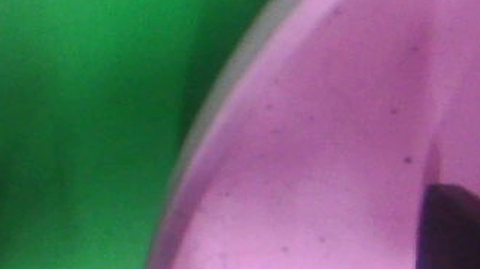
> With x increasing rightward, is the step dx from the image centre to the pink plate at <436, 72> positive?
yes
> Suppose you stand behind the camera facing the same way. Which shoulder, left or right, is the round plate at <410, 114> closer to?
right
